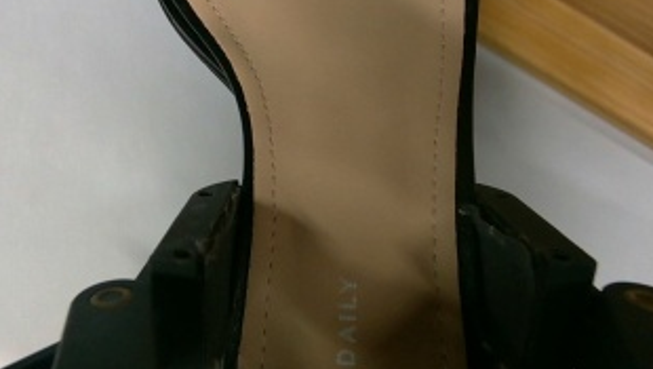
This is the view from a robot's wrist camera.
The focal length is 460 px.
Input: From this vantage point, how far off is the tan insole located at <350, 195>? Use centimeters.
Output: Its depth is about 7.8 cm.
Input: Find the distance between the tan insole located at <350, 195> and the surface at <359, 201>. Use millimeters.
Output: approx 2 mm
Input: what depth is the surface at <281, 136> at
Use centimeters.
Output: The depth is 7.8 cm.
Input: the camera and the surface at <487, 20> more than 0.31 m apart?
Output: no
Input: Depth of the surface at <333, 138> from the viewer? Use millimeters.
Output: About 78 mm from the camera.
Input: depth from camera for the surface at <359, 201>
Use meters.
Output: 0.078 m.
